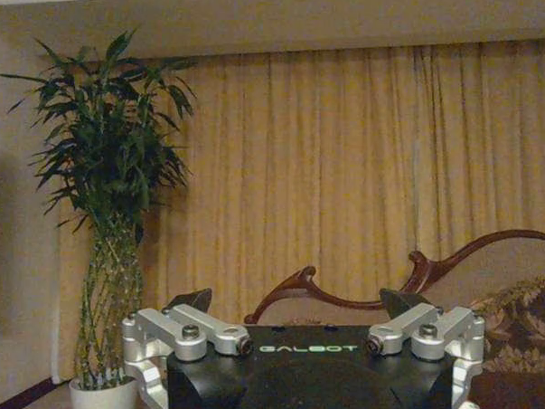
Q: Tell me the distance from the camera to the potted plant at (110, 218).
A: 1.82 meters
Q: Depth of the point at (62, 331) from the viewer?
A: 2.50 meters
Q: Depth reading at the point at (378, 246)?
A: 2.35 meters
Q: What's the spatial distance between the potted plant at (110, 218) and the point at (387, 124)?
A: 1.81 meters
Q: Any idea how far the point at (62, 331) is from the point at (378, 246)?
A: 2.28 meters
